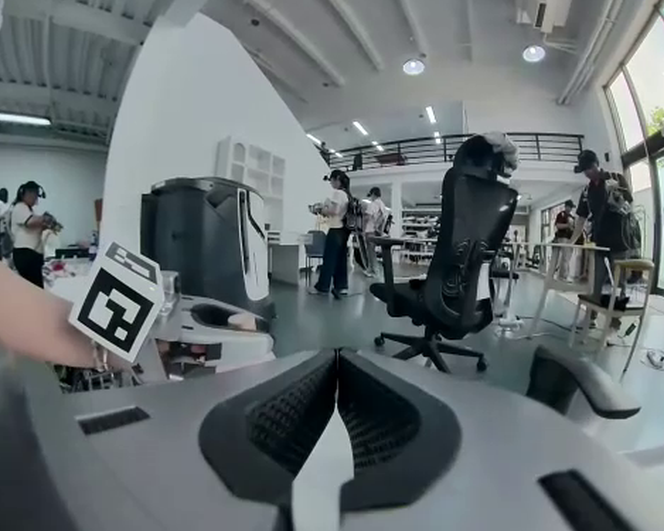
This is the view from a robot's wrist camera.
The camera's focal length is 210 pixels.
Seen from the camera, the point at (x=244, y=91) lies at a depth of 226 centimetres.
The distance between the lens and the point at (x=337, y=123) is 600 centimetres.
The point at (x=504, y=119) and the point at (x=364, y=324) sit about 634 centimetres from each other.
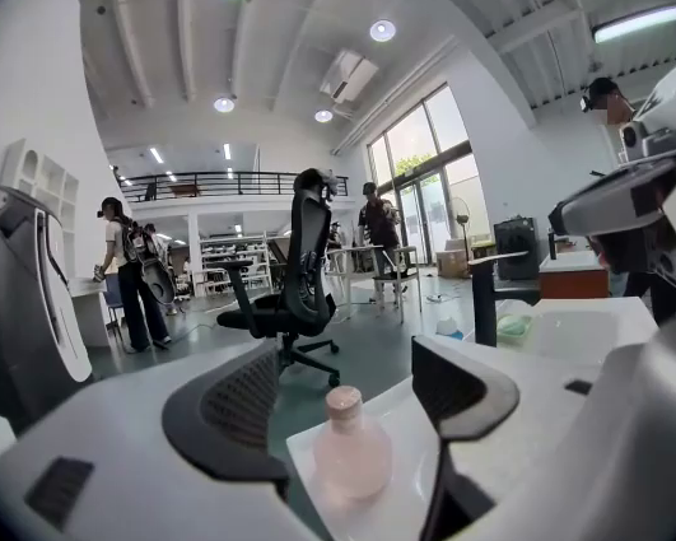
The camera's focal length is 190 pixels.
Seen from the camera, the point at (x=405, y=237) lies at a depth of 560 centimetres.
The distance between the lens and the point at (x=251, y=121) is 489 centimetres.
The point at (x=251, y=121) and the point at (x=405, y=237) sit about 625 centimetres from each other.
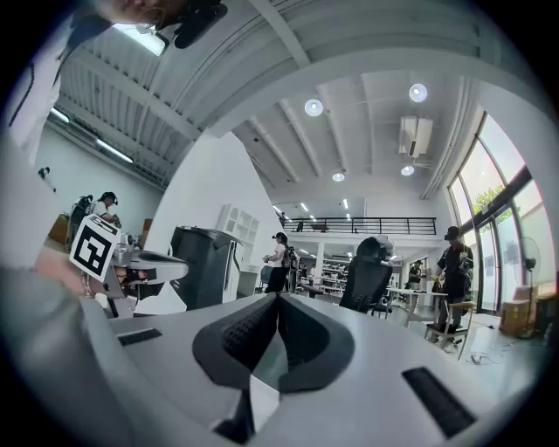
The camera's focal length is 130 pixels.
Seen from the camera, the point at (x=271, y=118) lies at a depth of 439 centimetres.
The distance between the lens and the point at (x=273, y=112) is 413 centimetres.
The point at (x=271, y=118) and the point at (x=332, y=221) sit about 551 centimetres from each other.
